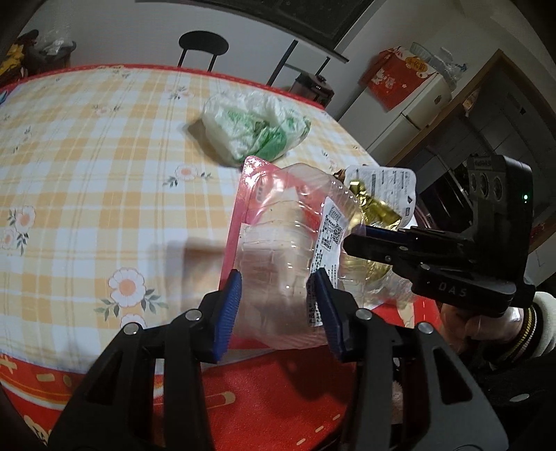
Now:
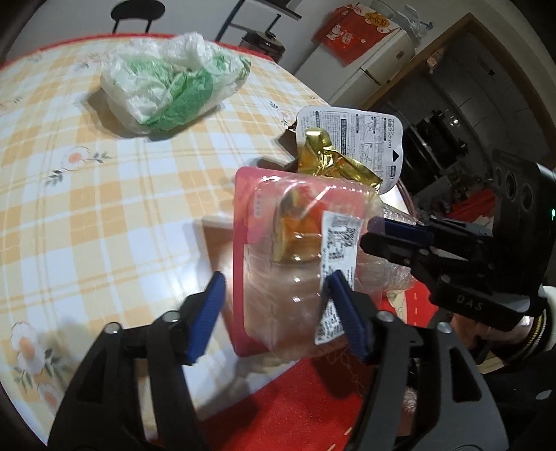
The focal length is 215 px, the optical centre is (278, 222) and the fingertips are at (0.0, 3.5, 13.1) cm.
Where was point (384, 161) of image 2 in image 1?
[401, 204]
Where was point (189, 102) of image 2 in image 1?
[270, 151]
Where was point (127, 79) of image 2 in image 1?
[228, 126]
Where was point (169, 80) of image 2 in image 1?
[253, 129]
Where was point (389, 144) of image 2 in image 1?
[405, 191]
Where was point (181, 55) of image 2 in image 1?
[262, 112]
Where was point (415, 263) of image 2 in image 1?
[397, 259]
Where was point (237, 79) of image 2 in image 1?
[301, 136]
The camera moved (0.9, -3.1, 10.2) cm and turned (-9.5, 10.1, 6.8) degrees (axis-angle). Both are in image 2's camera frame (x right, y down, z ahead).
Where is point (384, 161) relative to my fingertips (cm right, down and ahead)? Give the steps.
Same point in image 1: (401, 204)
Lens distortion: too large to triangulate
Depth by eye ~ 23.9 cm
Right of the camera ~ 13.4 cm
Down from the camera ~ -7.8 cm
Offset = (right, down, depth) - fingertips = (13.4, -7.8, 23.9) - (0.0, 3.5, 13.1) = (13.4, -11.3, 10.8) cm
Is that point where the fingertips would close? no
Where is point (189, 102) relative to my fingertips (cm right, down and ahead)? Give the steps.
Same point in image 1: (270, 151)
Lens distortion: too large to triangulate
Depth by eye ~ 17.2 cm
Right of the camera ~ -8.6 cm
Down from the camera ~ -11.7 cm
Offset = (right, down, depth) - fingertips = (-8.6, -11.7, 17.2) - (0.0, 3.5, 13.1) = (-8.6, -15.2, 4.1) cm
Is that point where the fingertips would close? no
